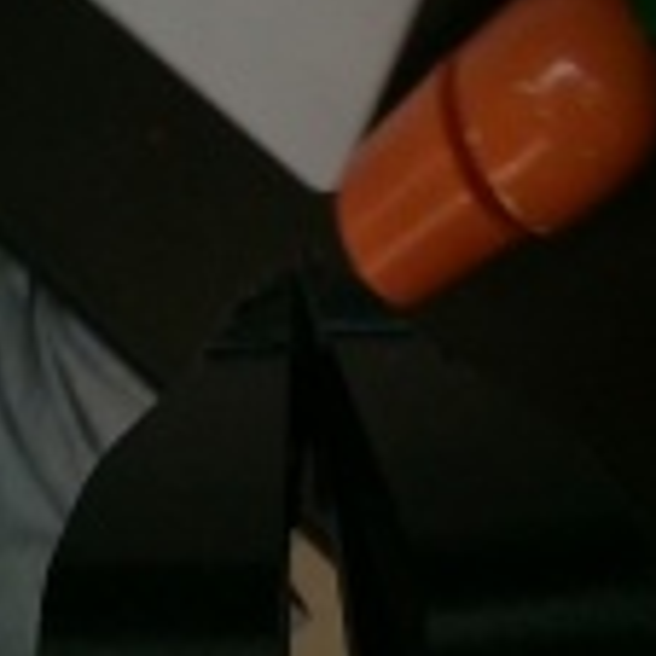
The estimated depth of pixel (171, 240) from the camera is 30.2 cm.
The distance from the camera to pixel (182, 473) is 8.7 cm.
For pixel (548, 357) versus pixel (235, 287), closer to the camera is pixel (548, 357).
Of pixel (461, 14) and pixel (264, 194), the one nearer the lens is pixel (461, 14).
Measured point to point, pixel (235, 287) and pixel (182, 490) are 21.5 cm apart.
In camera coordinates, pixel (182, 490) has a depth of 8.4 cm.
